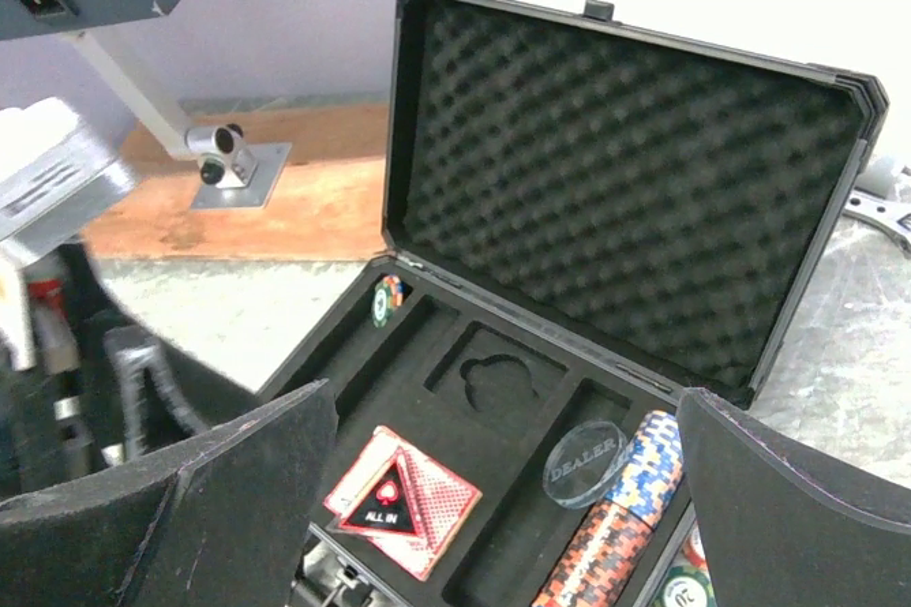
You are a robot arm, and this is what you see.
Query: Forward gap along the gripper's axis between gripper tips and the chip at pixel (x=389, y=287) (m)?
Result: 0.260 meters.
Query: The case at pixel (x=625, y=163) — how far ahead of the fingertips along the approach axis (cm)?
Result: 25.5 centimeters.
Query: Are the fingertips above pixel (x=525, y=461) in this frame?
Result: Yes.
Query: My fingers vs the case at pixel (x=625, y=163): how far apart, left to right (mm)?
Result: 71 millimeters to the right.
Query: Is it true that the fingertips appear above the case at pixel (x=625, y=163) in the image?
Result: No.
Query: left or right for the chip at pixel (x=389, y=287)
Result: Left.
